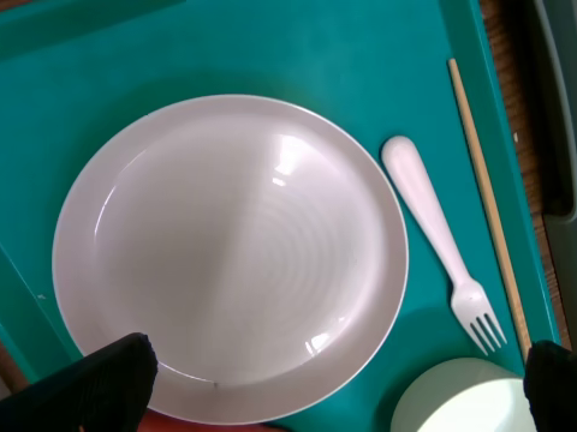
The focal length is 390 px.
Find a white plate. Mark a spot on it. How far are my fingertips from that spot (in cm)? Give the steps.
Where the fingertips would meet: pixel (336, 355), depth: about 9.5 cm
White plate: pixel (228, 253), depth: about 22.5 cm
Forward = object depth - fingertip depth = 22.5 - 9.5 = 13.0 cm
Right of the fingertips: about -6.3 cm
Down from the fingertips: about -1.3 cm
Straight-line distance = sqrt(forward^2 + right^2 + down^2) = sqrt(13.0^2 + (-6.3)^2 + (-1.3)^2) = 14.5 cm
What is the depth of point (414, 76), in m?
0.229
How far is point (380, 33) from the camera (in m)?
0.220
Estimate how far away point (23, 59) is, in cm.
19.1
